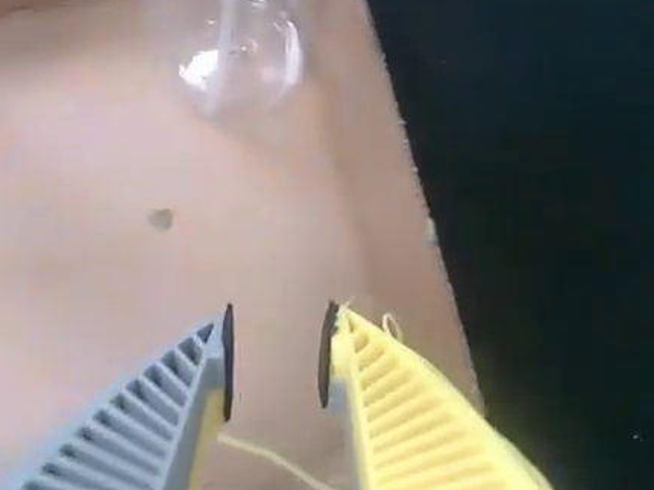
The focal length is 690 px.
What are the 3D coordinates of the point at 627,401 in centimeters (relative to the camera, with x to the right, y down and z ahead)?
(7.9, 4.1, 18.5)

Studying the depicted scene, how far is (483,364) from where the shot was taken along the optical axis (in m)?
0.186

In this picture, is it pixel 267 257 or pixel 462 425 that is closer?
pixel 462 425

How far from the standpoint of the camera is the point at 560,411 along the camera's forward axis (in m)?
0.183

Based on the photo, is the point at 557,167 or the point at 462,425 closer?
the point at 462,425

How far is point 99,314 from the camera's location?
0.180m

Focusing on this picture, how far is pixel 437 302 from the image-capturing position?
0.186m

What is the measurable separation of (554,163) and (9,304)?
157 mm

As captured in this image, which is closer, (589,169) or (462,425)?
(462,425)

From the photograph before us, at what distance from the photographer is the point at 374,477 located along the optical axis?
0.297 feet

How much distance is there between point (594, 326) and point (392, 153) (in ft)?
0.238

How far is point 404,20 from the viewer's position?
0.218 m

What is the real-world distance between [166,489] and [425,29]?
17.0cm

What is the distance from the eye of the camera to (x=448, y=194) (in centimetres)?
20.0

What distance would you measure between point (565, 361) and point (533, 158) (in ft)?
0.196

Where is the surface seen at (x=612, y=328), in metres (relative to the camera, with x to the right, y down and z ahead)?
(0.077, 0.023, 0.191)

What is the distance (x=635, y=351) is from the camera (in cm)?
18.9

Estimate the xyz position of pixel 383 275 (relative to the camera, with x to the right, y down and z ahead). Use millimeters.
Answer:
(15, 8, 187)

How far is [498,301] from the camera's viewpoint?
0.191 metres

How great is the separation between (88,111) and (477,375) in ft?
0.429

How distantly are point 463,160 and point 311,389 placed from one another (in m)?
0.081
